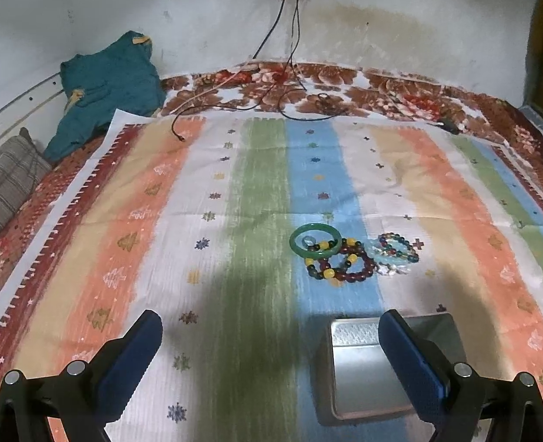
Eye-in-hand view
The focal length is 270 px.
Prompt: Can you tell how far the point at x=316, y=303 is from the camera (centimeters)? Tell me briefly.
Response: From the lens, the point at x=316, y=303 is about 31.6 centimeters away.

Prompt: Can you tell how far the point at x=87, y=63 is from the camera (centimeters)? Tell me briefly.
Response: From the lens, the point at x=87, y=63 is about 75.1 centimeters away.

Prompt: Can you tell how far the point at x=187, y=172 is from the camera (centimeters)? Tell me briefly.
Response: From the lens, the point at x=187, y=172 is about 52.4 centimeters away.

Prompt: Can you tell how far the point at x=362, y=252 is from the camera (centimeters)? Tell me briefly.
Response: From the lens, the point at x=362, y=252 is about 37.4 centimeters away.

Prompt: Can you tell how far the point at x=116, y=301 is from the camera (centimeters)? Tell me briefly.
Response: From the lens, the point at x=116, y=301 is about 30.9 centimeters away.

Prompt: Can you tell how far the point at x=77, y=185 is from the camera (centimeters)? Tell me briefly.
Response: From the lens, the point at x=77, y=185 is about 52.1 centimeters away.

